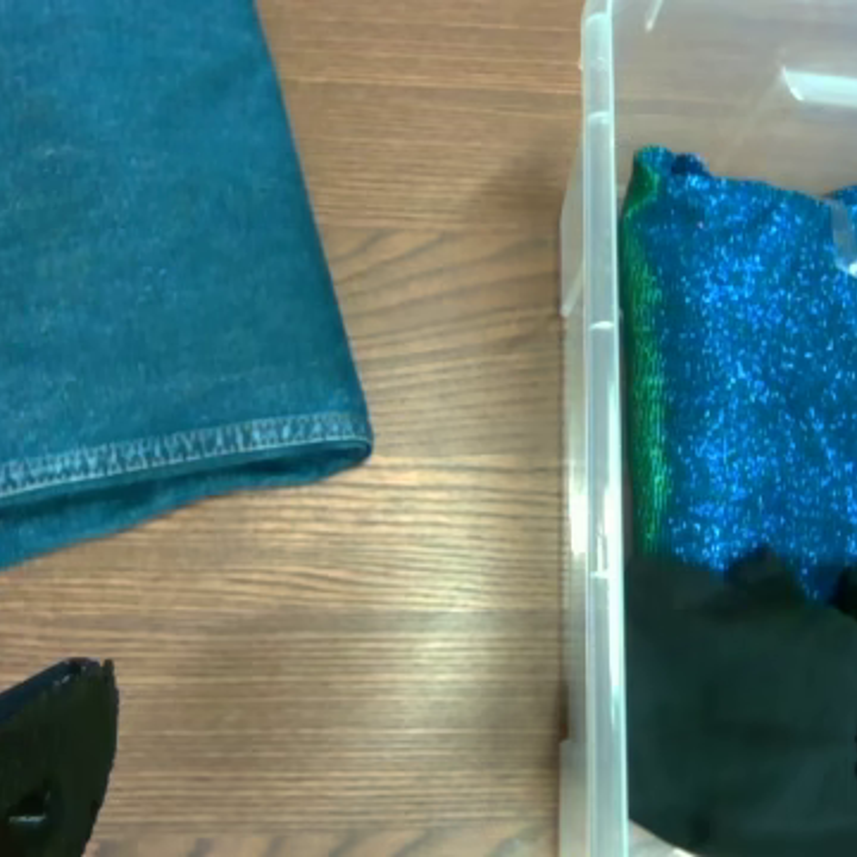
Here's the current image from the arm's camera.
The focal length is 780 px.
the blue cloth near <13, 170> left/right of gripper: Left
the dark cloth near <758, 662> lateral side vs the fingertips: Right
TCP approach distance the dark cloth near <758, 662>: 17 cm
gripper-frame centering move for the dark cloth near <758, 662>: 11 cm right, 15 cm down
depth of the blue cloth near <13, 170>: 33 cm
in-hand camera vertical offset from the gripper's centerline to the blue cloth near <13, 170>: 3 cm up
